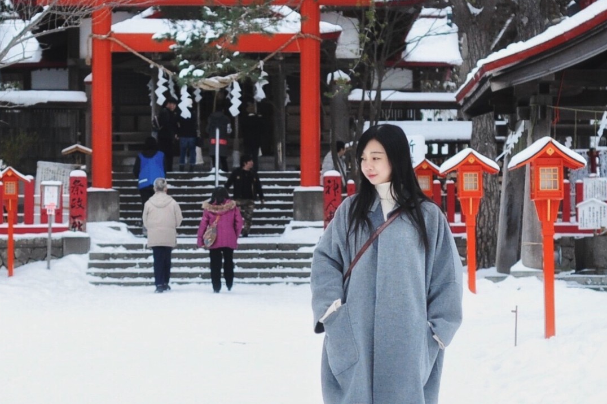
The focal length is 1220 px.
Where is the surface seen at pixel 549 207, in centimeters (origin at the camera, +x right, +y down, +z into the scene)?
(209, 4, 1057)

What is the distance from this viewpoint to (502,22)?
2061cm

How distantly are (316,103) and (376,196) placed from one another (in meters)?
17.9

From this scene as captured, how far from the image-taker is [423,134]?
26884 mm

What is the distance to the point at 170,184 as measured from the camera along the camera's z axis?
23.2 meters

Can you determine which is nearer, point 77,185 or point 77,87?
point 77,185

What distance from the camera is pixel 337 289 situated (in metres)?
4.64

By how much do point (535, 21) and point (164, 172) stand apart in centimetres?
647

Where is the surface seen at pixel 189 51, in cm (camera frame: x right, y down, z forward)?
(-178, -235, 1900)

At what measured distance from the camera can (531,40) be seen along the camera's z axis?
1396cm

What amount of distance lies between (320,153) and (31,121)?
743cm

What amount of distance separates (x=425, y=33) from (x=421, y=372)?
82.5ft

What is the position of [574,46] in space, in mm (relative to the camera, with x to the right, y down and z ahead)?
(3011, -1734, 13872)

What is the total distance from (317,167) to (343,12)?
17.9 feet

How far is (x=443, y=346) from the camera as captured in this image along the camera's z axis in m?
4.68

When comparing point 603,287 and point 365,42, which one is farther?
point 365,42

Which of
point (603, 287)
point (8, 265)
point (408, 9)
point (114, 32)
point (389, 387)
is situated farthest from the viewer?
point (408, 9)

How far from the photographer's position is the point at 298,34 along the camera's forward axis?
72.0ft

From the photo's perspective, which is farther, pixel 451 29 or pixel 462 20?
pixel 451 29

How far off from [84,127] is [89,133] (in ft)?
1.87

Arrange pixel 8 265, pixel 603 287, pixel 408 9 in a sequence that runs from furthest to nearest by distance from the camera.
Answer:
pixel 408 9
pixel 8 265
pixel 603 287

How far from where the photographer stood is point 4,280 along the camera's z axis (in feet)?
55.6

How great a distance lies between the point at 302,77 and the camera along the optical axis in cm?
2265
